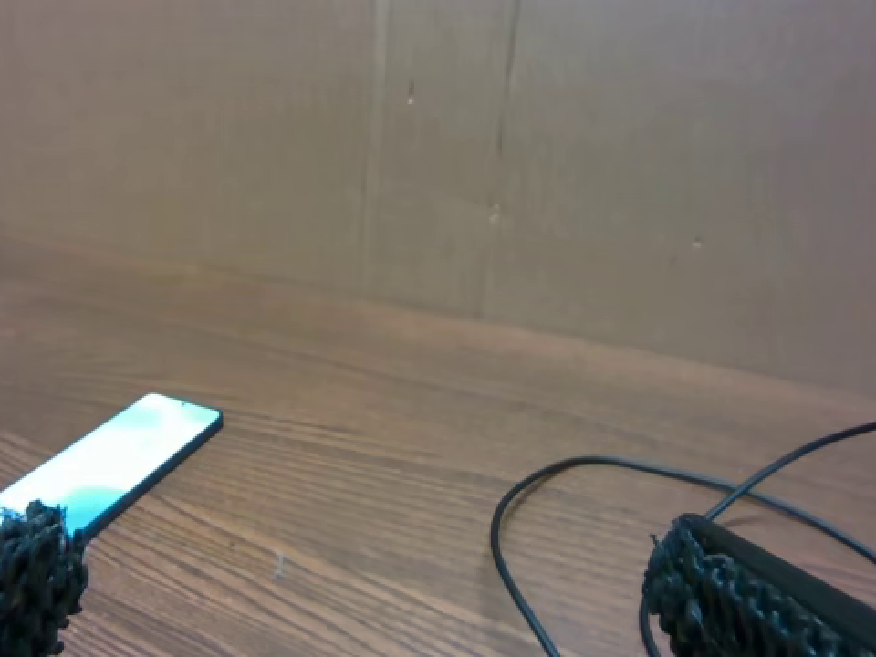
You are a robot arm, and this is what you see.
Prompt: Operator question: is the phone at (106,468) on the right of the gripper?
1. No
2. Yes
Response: 1

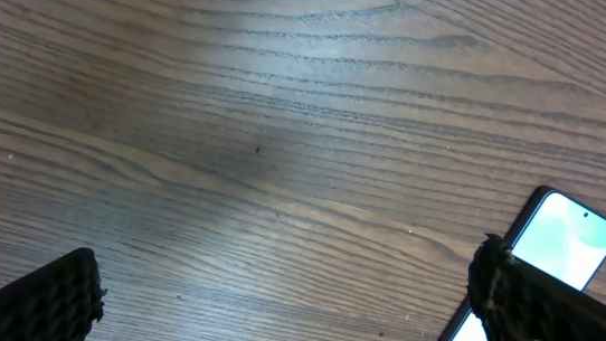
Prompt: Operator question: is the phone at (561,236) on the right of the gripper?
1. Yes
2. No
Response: 1

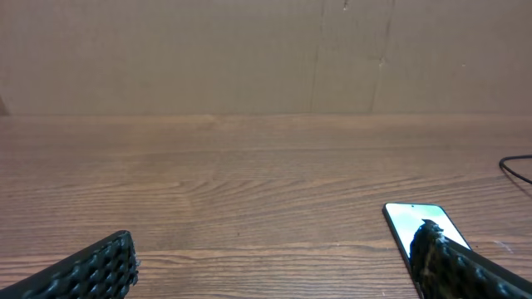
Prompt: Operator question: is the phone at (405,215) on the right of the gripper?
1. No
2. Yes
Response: 2

